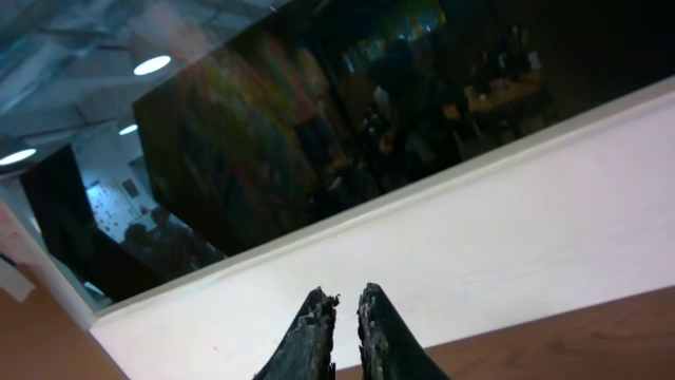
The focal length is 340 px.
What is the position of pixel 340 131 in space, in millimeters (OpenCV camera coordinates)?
(13, -124, 749)

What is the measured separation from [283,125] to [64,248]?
2.504 ft

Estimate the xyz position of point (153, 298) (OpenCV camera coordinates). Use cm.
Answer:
(-48.6, 29.5, 91.5)

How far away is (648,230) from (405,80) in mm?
538

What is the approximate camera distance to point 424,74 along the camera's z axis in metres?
0.69

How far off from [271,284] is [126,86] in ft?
1.91

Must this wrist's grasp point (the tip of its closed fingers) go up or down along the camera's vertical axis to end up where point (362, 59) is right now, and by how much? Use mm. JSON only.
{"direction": "up", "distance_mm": 298}

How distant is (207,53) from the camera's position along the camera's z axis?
74.7cm

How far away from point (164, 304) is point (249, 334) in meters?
0.24

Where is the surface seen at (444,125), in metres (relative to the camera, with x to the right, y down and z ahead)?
(0.228, -0.130, 0.704)

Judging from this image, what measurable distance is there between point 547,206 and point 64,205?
118.2 centimetres

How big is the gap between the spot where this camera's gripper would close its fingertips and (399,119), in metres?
0.66

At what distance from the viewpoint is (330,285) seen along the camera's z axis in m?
0.80

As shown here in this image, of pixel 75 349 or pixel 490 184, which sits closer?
pixel 490 184

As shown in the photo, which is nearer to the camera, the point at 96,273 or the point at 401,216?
the point at 401,216

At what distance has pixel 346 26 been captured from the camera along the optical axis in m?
0.69

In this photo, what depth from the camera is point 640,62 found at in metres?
0.60

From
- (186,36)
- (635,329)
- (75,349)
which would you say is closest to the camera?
(635,329)

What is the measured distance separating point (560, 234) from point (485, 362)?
0.990 ft

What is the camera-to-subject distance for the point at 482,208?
0.68 meters

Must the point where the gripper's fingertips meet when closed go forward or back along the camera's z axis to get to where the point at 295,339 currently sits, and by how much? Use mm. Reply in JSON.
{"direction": "back", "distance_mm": 28}

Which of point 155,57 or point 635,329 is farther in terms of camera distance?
point 155,57

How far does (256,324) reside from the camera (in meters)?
0.88

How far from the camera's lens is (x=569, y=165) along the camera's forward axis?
62.1 centimetres

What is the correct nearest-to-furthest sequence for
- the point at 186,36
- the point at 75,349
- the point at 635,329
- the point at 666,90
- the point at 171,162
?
the point at 666,90
the point at 635,329
the point at 186,36
the point at 171,162
the point at 75,349

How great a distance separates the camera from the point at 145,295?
94.9 centimetres

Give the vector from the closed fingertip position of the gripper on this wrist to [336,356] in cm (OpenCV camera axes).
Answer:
(0.8, 39.2, 77.2)
